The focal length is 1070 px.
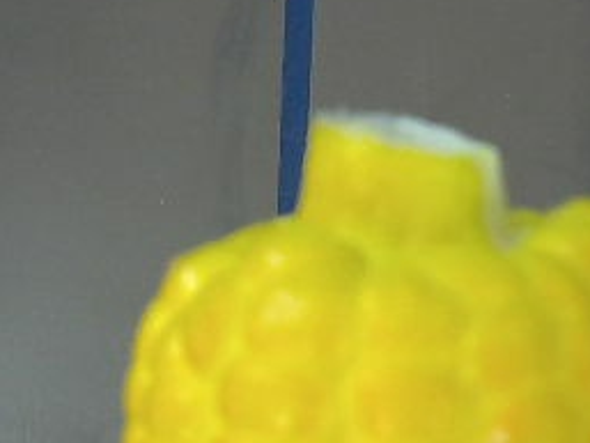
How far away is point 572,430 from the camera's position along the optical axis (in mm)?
104

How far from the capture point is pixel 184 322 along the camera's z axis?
112 millimetres

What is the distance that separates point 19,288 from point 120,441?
0.217 ft

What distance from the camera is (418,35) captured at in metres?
0.375

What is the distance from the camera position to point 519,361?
104 millimetres

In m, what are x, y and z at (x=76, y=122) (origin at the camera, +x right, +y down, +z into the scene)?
(-0.076, -0.034, 0.374)

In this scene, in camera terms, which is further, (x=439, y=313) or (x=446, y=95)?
(x=446, y=95)

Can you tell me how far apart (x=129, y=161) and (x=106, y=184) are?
0.038 ft

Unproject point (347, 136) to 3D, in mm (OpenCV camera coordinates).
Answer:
(6, -9, 114)

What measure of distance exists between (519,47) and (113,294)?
0.550 feet

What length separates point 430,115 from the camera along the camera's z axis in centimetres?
37.7

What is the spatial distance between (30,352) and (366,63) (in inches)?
6.18

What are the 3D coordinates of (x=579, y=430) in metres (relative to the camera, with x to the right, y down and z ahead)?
(0.028, 0.021, 0.104)

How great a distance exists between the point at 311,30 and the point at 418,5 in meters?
0.039

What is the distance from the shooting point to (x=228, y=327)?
10.7 cm

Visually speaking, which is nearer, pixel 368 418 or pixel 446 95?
pixel 368 418

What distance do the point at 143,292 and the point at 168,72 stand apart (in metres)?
0.078

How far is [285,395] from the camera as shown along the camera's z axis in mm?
103

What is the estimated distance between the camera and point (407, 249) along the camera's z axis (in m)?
0.110

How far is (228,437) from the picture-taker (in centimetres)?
10.4

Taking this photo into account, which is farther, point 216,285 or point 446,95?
point 446,95
